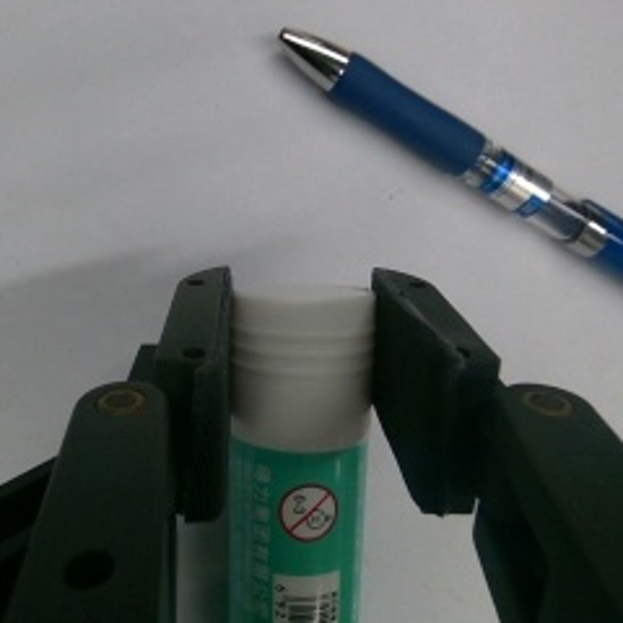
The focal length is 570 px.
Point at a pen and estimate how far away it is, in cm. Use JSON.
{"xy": [364, 89], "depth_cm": 12.7}
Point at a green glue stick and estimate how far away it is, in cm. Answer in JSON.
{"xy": [302, 328], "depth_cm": 9.2}
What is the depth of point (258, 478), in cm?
9.4
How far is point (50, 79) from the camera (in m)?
0.117
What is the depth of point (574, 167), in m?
0.154
